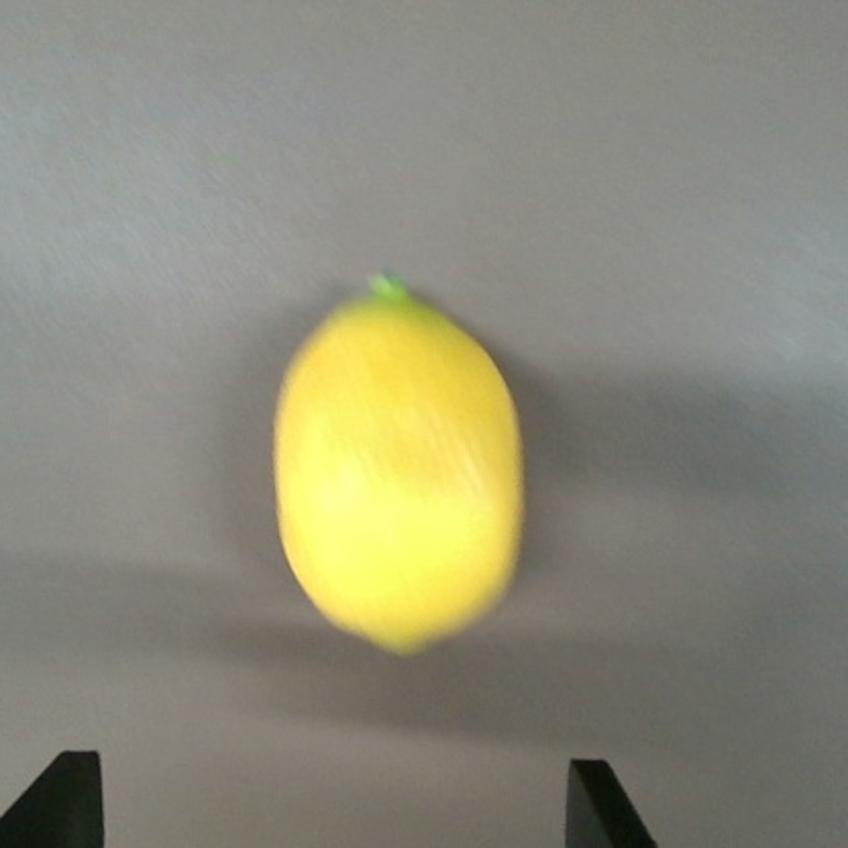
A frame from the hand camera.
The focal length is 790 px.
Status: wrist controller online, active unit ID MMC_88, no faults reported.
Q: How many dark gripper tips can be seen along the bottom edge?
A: Two
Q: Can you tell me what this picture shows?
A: A yellow lemon with a green tip lies on a plain grey surface, with two dark gripper tips at the bottom edge.
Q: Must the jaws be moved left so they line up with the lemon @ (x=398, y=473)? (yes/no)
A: no
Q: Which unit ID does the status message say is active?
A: The active unit ID is MMC_88.
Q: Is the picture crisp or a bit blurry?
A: A bit blurry
